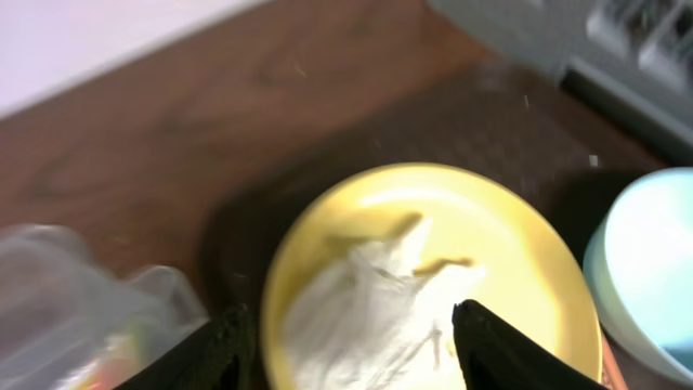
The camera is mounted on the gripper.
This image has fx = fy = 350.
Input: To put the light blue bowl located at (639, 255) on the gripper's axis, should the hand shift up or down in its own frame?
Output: Down.
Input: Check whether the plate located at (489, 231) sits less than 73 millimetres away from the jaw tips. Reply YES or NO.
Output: NO.
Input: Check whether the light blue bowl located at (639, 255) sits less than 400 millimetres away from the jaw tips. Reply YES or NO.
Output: YES.
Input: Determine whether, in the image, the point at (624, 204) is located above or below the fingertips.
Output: Above.
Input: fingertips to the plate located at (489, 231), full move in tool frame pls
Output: Right: 92 millimetres, down: 49 millimetres, forward: 125 millimetres.
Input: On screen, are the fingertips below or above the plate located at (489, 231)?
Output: Below.
